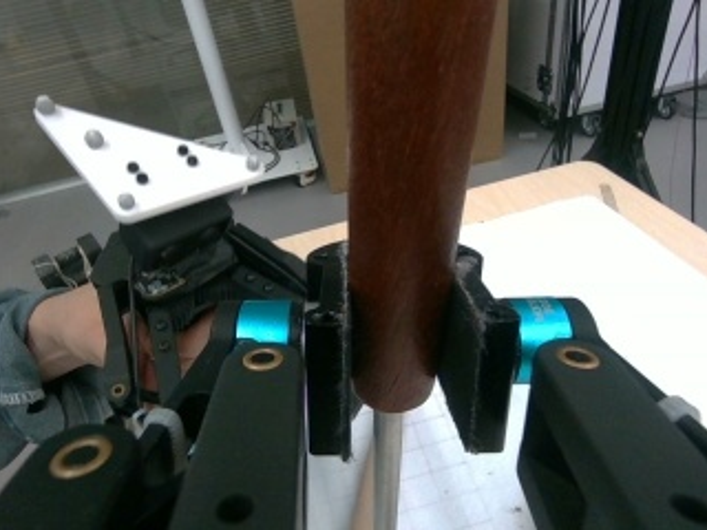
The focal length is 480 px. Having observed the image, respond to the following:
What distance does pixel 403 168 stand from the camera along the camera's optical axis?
2.89 inches

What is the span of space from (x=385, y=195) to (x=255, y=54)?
2.438 metres

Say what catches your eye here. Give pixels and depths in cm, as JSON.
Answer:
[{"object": "thin metal shaft", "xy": [385, 475], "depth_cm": 13.5}]

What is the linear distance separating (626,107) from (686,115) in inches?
45.10

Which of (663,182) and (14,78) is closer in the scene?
(663,182)

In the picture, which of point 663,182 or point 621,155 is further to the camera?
point 663,182

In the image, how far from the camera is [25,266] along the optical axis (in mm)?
1895

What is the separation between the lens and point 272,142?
7.227 feet

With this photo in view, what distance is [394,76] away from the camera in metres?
0.067

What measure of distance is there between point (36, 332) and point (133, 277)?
15.8 centimetres

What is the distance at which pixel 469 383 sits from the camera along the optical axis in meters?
0.084

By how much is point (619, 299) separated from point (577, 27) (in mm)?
948

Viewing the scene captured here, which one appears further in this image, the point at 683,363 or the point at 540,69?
the point at 540,69

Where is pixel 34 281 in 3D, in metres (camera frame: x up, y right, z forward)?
(-0.063, -1.224, 1.798)

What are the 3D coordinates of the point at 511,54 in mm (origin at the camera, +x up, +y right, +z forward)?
(953, 712, 2175)

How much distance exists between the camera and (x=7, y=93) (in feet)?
7.231

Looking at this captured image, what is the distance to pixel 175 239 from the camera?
0.668 ft

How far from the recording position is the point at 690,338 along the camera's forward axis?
376 millimetres
